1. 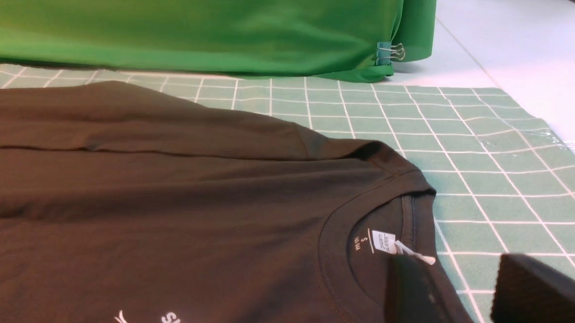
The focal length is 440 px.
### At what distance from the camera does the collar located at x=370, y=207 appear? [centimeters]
38.7cm, roughly.

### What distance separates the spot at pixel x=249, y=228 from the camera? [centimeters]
Maybe 36.0cm.

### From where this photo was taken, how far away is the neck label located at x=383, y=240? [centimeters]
About 35.4cm.

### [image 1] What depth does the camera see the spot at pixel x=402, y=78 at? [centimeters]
That's 65.7cm.

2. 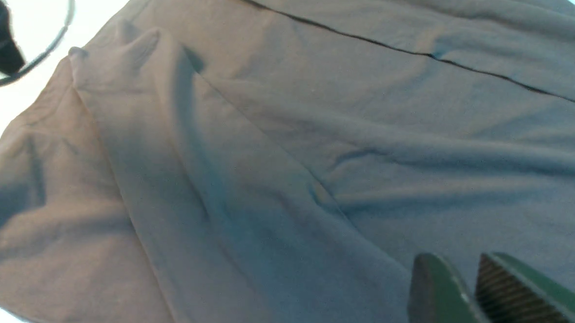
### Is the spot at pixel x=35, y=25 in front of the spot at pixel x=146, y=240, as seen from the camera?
Nope.

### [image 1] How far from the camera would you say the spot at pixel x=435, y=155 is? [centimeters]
The camera is 47.8cm from the spot at pixel x=435, y=155.

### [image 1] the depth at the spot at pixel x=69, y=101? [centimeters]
About 53.3cm.

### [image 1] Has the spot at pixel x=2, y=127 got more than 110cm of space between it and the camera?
Nope.

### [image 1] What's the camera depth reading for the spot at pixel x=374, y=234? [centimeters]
About 35.9cm from the camera.

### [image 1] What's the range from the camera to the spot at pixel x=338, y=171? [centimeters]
Estimated at 42.4cm.

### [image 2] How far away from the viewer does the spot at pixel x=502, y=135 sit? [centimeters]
37.3cm from the camera.

